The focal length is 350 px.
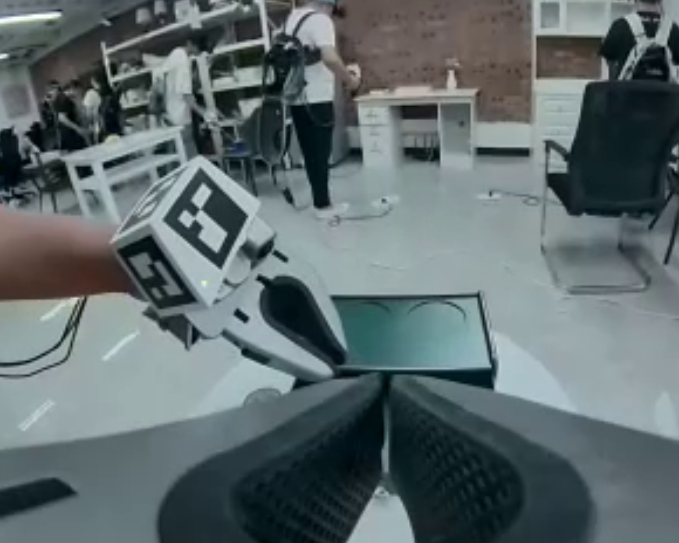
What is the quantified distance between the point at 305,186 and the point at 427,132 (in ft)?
5.66

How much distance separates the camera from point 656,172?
4.219 ft

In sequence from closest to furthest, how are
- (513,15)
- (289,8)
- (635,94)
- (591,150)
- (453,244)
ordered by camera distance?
(635,94), (591,150), (453,244), (513,15), (289,8)

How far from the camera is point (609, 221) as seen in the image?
7.561 ft

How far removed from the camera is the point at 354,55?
4124 millimetres

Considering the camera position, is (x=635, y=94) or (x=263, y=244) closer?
(x=263, y=244)

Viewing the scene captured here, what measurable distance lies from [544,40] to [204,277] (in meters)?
4.57

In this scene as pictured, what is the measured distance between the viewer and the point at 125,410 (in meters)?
1.66

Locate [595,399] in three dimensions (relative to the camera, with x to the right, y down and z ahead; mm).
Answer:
(1029, 577, 1244)

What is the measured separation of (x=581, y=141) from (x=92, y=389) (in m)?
2.82

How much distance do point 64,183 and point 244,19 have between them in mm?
3650

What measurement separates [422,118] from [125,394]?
161.90 inches

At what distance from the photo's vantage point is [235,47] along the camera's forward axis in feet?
13.01

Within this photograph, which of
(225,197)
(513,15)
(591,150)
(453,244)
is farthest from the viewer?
(513,15)

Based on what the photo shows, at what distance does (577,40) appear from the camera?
291.4 centimetres

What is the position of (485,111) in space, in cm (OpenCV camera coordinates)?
(184.5, -199.3, 389.0)

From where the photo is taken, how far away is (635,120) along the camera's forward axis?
1.15m

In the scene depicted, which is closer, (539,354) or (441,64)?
(539,354)

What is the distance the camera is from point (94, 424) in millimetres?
1591

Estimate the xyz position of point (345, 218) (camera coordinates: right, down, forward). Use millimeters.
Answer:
(48, -463, 3113)

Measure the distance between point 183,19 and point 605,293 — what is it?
5687mm

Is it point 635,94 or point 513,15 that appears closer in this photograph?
point 635,94

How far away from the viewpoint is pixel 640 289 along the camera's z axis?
5.295 ft
